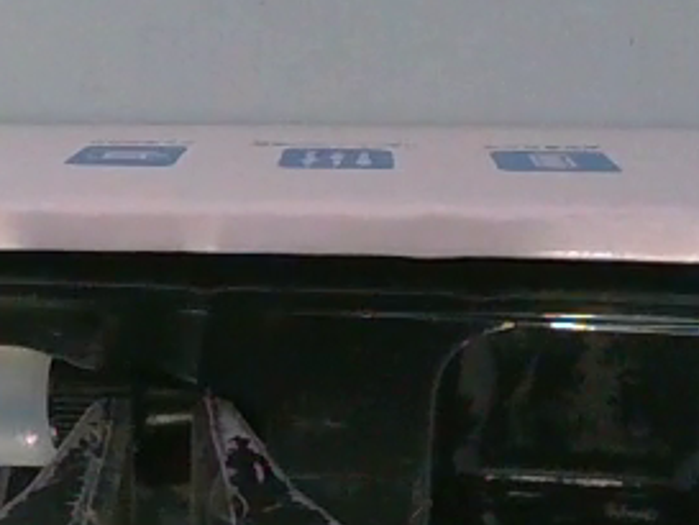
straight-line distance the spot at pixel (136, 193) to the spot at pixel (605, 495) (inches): 3.8
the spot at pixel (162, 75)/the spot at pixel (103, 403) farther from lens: spot at pixel (162, 75)
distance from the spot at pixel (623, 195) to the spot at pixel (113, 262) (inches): 2.5
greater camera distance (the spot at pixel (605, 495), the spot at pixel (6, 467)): spot at pixel (605, 495)
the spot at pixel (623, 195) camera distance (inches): 5.5
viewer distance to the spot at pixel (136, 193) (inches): 5.5
